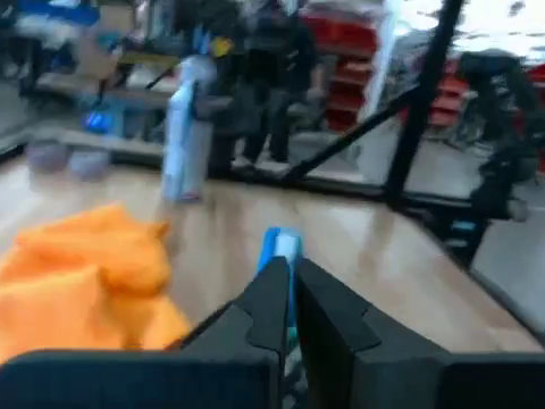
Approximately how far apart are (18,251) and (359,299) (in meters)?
0.364

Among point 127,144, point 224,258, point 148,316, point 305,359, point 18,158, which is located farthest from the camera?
point 127,144

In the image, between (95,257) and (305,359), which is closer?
(305,359)

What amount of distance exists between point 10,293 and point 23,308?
0.019 m

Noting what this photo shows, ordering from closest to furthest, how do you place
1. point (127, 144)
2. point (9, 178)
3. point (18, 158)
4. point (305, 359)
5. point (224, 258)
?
point (305, 359), point (224, 258), point (9, 178), point (18, 158), point (127, 144)

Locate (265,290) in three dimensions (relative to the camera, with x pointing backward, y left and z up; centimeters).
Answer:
(-7.9, 0.2, -1.8)

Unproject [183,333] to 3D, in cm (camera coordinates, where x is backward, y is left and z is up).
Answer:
(-28.3, 7.0, -10.1)

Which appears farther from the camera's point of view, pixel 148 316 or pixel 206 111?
pixel 206 111

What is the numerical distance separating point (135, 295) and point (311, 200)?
17.06 inches

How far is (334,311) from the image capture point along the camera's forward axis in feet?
0.230

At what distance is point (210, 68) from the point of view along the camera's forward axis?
1.597 feet

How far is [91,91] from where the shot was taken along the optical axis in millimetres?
1903

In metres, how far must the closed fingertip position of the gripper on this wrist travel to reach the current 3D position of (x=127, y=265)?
0.272

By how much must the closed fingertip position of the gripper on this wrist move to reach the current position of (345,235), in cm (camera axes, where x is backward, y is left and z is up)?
(-47.4, -10.9, -2.9)

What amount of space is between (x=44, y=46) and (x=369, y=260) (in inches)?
161.15

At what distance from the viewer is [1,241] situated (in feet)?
1.287

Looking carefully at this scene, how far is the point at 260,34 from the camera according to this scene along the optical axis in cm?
49.3

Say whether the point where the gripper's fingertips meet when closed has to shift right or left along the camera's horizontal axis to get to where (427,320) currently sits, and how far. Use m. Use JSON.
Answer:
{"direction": "right", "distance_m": 0.166}

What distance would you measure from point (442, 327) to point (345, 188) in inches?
15.48

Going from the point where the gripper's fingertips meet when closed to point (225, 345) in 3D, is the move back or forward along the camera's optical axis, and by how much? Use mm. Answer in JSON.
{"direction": "back", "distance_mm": 53}

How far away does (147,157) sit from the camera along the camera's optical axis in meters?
0.702

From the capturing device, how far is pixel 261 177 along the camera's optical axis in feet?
2.352

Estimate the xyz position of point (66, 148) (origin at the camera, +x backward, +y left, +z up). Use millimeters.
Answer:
(-621, 359, 98)

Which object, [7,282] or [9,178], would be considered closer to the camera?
[7,282]

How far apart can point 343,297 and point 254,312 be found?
20 millimetres

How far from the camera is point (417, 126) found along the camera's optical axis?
0.708 metres

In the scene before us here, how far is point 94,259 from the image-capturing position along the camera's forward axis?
331mm
